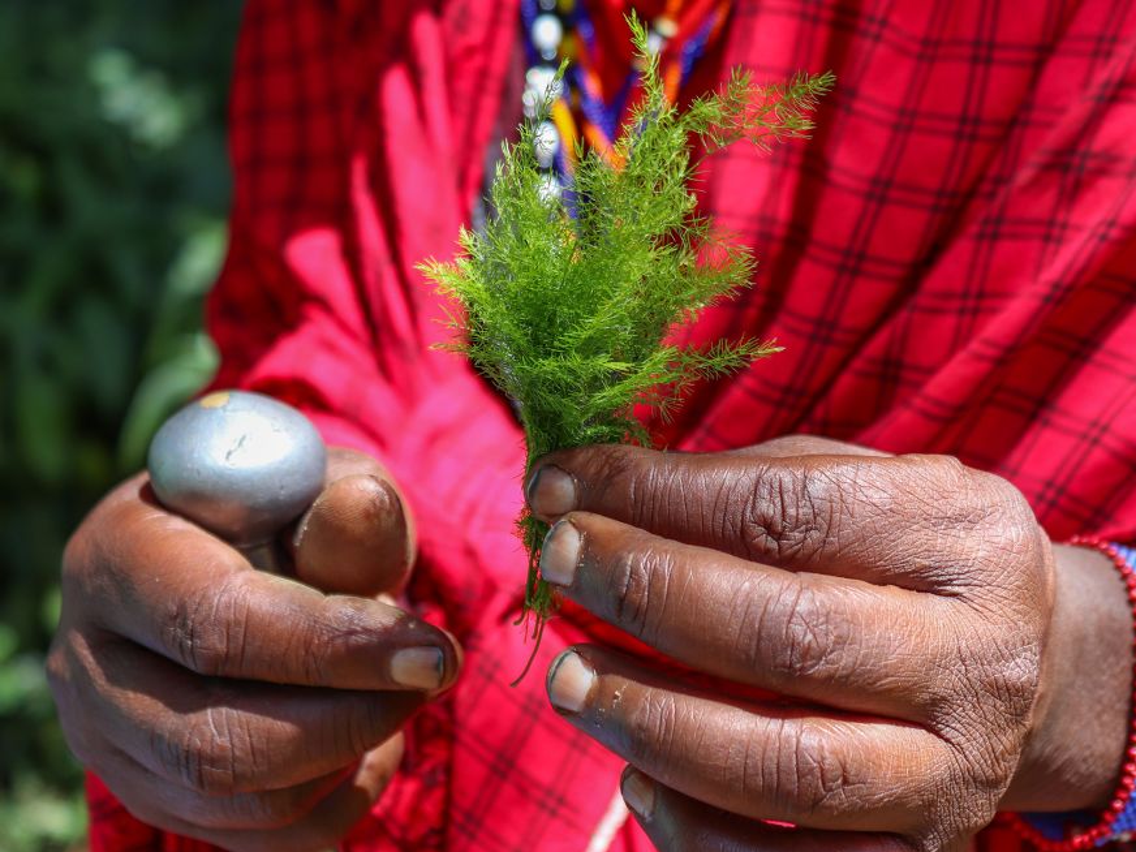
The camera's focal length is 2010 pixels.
Q1. From this photo, how wide is the silver metal ball at (237, 464)?
A1. 3.6 centimeters

Q2. How far back from the lens is the green plant sprig at (612, 271)?
A2. 35.7 centimeters

Q3. How much is the distance from the silver metal ball at (237, 464) to the green plant sprig at (612, 271)?
A3. 9.1 centimeters

Q4. Length of the green plant sprig at (612, 271) (longest side)?
A4. 11.6 centimeters

Q5. What's the depth to the silver metal ball at (237, 464)?
A5. 39.5 centimeters

